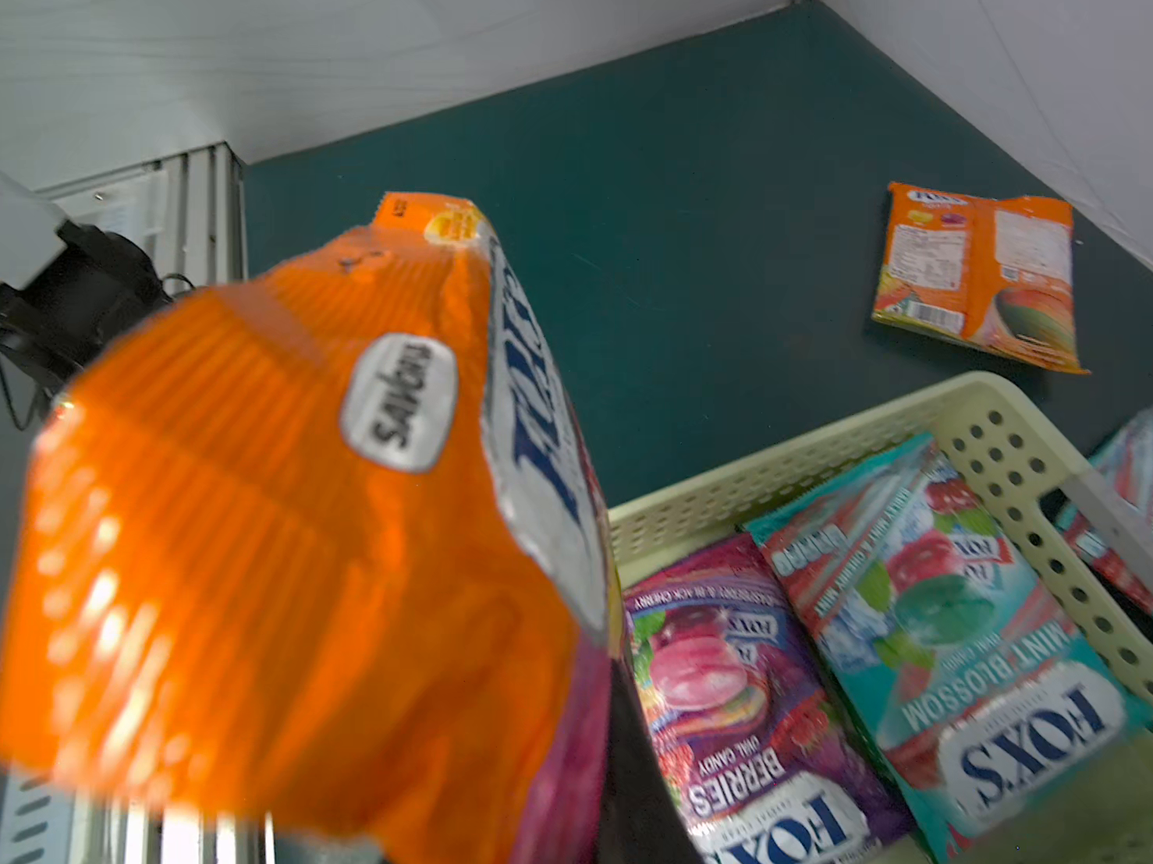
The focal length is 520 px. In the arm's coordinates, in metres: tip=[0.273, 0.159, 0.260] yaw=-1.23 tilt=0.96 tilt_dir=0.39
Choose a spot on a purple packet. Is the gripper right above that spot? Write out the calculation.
Purple packet: at (739, 689)
Where the gripper would land: (561, 695)
Gap right in the picture ≈ 0.091 m
Gap up in the picture ≈ 0.003 m
Picture right, in the arm's axes = (cos(yaw), sin(yaw)) = (cos(-1.23), sin(-1.23)) = (0.334, -0.942)
Picture up, in the arm's axes = (-sin(yaw), cos(yaw)) = (0.942, 0.334)
Move = gap right · picture right + gap up · picture up = 0.091 · (0.334, -0.942) + 0.003 · (0.942, 0.334) = (0.033, -0.085) m
Target = tip + move = (0.273, 0.159) + (0.033, -0.085) = (0.306, 0.074) m
Distance to move = √(0.033² + (-0.085)²) = 0.091 m
Lined up (within 0.02 m)? 0.091 ≥ 0.02, so no
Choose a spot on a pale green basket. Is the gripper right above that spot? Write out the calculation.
Pale green basket: at (780, 471)
Where the gripper would land: (561, 695)
Gap right in the picture ≈ 0.125 m
Gap up in the picture ≈ 0.103 m
Picture right, in the arm's axes = (cos(yaw), sin(yaw)) = (cos(-1.23), sin(-1.23)) = (0.334, -0.942)
Picture up, in the arm's axes = (-sin(yaw), cos(yaw)) = (0.942, 0.334)
Move = gap right · picture right + gap up · picture up = 0.125 · (0.334, -0.942) + 0.103 · (0.942, 0.334) = (0.139, -0.083) m
Target = tip + move = (0.273, 0.159) + (0.139, -0.083) = (0.412, 0.076) m
Distance to move = √(0.139² + (-0.083)²) = 0.162 m
Lined up (within 0.02 m)? 0.162 ≥ 0.02, so no
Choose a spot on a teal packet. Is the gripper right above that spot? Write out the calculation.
Teal packet: at (940, 624)
Where the gripper would land: (561, 695)
Gap right in the picture ≈ 0.194 m
Gap up in the picture ≈ 0.031 m
Picture right, in the arm's axes = (cos(yaw), sin(yaw)) = (cos(-1.23), sin(-1.23)) = (0.334, -0.942)
Picture up, in the arm's axes = (-sin(yaw), cos(yaw)) = (0.942, 0.334)
Move = gap right · picture right + gap up · picture up = 0.194 · (0.334, -0.942) + 0.031 · (0.942, 0.334) = (0.094, -0.172) m
Target = tip + move = (0.273, 0.159) + (0.094, -0.172) = (0.367, -0.013) m
Distance to move = √(0.094² + (-0.172)²) = 0.196 m
Lined up (within 0.02 m)? 0.196 ≥ 0.02, so no
